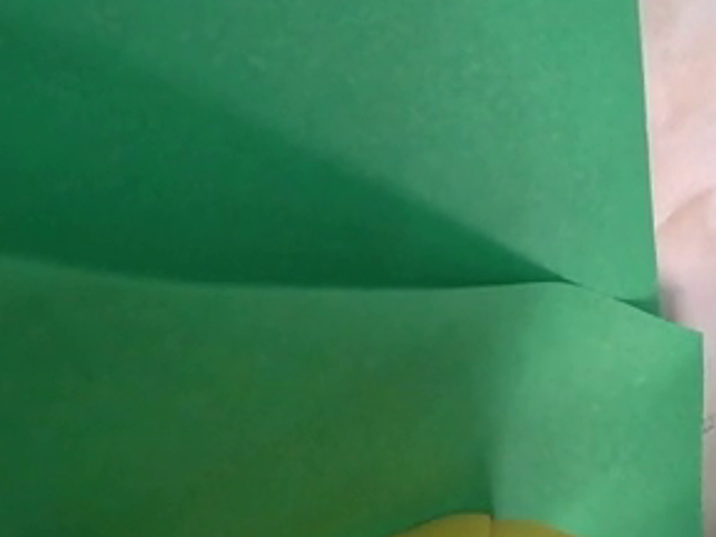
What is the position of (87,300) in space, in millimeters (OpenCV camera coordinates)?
(-16, 2, 61)

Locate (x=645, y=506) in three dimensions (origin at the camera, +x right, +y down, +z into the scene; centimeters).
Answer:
(3.2, 2.7, 10.8)

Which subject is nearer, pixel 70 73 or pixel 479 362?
pixel 70 73

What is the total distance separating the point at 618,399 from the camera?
97 millimetres

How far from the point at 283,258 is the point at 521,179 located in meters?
0.022

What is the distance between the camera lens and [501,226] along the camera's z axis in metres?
0.079

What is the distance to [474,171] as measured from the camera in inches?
2.97

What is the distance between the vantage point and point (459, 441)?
0.280 ft

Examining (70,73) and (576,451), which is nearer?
(70,73)

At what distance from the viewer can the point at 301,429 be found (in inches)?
2.93

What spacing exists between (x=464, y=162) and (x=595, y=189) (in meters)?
0.016

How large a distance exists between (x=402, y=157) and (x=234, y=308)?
0.016 meters

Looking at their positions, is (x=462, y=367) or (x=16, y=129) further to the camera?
(x=462, y=367)

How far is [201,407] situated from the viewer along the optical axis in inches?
2.71

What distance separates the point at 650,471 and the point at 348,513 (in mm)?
42

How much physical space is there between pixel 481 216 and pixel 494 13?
16 millimetres

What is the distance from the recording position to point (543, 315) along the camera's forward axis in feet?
0.282

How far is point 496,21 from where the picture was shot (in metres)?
0.070

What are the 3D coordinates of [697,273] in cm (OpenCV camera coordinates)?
(3.6, 0.1, 10.1)

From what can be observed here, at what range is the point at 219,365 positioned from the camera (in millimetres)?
68
